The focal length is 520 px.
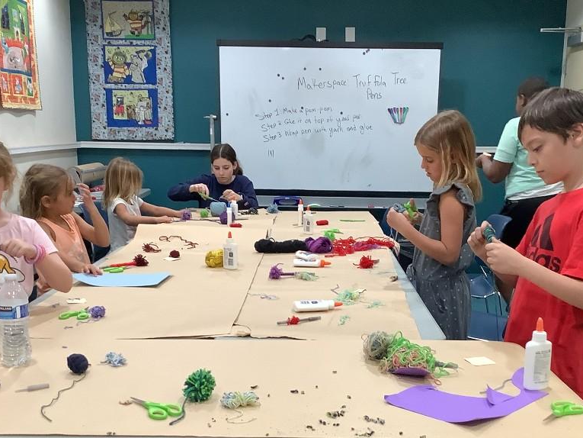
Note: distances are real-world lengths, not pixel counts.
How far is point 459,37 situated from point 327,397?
4299 millimetres

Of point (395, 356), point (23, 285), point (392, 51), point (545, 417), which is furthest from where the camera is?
point (392, 51)

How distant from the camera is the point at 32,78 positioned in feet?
12.6

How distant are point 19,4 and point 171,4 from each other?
128 cm

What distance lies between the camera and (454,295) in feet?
6.04

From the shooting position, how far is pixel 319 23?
15.0 ft

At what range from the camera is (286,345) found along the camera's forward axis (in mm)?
1250

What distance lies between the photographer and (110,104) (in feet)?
15.3

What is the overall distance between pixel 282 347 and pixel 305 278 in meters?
0.64

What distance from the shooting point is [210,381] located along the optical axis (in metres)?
0.99

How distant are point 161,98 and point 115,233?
1928mm

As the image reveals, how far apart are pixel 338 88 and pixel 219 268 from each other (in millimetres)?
2777

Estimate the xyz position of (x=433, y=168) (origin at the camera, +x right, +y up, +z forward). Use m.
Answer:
(0.52, 0.19, 1.89)

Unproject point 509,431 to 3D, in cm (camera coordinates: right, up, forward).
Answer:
(37, -36, 89)

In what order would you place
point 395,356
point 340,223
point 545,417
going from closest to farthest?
point 545,417 → point 395,356 → point 340,223

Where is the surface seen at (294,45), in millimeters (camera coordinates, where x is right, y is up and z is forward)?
(26, 1450, 4320)

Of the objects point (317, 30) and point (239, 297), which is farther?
point (317, 30)

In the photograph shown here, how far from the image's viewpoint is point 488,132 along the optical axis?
15.4 ft

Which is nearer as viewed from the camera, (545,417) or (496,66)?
(545,417)

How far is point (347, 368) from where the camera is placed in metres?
1.12

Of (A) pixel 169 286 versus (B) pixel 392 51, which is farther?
(B) pixel 392 51

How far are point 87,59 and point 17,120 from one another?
1.19 metres

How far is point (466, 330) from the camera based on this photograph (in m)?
1.92
